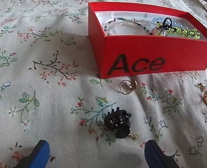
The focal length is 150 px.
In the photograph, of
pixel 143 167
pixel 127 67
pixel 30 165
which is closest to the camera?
pixel 30 165

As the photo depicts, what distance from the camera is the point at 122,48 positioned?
0.453 ft

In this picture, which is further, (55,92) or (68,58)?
(68,58)

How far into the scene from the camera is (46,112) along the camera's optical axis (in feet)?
0.43

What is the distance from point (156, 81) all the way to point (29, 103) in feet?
0.48

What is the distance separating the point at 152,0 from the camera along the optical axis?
402mm

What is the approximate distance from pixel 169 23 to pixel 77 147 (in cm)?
20.5

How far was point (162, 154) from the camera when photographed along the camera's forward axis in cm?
8.3

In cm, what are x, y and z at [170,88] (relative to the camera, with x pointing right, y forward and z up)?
(8.0, 16.5, -0.3)

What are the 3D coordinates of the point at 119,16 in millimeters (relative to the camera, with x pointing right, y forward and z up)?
(23, 193, 96)

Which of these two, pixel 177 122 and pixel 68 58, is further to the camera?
pixel 68 58

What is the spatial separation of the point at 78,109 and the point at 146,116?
0.07 meters

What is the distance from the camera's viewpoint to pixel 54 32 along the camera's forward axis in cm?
20.6

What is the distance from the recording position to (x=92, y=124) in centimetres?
13.1

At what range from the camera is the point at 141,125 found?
13.7 centimetres

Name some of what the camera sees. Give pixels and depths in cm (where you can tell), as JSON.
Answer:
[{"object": "black beaded hair clip", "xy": [118, 124], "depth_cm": 12.2}, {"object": "red box", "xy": [150, 59], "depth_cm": 15.8}, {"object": "floral bedspread", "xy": [11, 87], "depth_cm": 13.7}, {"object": "gold ring", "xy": [128, 86]}]

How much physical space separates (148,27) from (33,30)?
178 mm

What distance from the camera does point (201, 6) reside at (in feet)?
1.46
